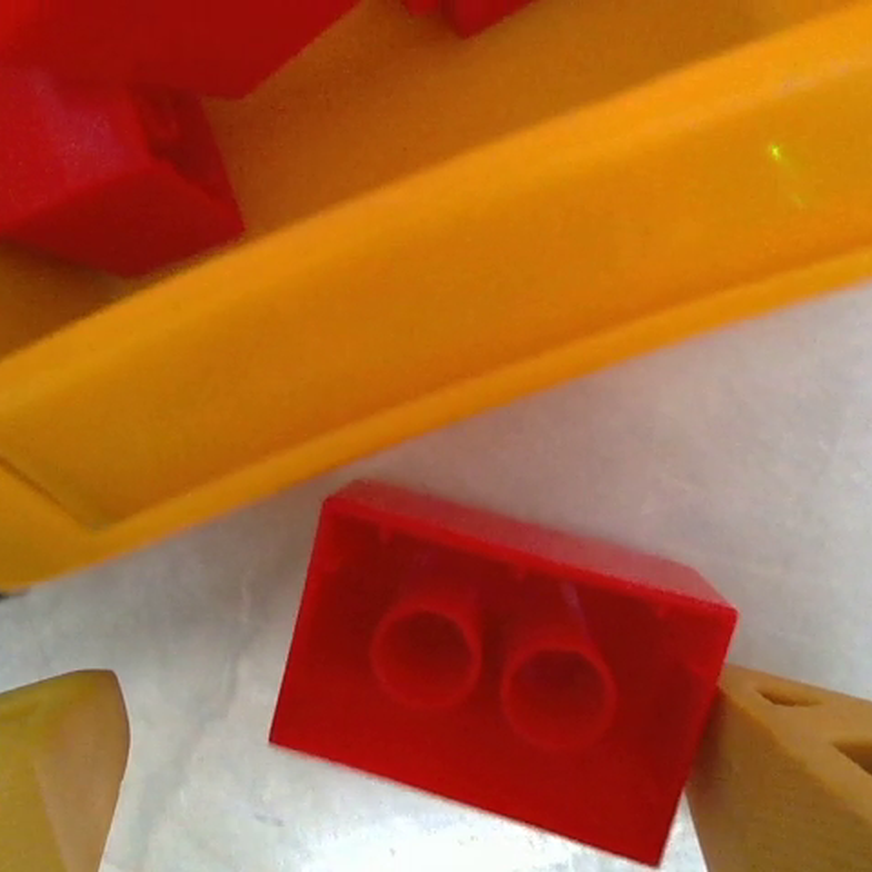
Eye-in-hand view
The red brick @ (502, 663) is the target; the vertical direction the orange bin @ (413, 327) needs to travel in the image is down.
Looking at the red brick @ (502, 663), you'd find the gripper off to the left in this shot.
